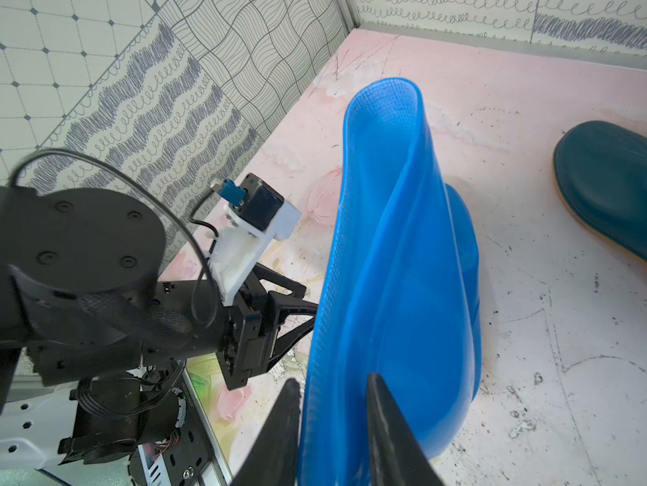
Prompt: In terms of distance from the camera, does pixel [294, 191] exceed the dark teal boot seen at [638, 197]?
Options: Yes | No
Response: Yes

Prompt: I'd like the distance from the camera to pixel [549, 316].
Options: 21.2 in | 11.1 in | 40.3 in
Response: 11.1 in

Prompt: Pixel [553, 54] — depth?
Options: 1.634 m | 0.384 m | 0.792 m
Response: 0.384 m

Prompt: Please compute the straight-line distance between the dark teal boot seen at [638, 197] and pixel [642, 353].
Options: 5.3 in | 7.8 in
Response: 5.3 in

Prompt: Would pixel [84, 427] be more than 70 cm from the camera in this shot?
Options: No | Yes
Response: No

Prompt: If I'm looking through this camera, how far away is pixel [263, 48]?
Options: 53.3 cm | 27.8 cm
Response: 53.3 cm

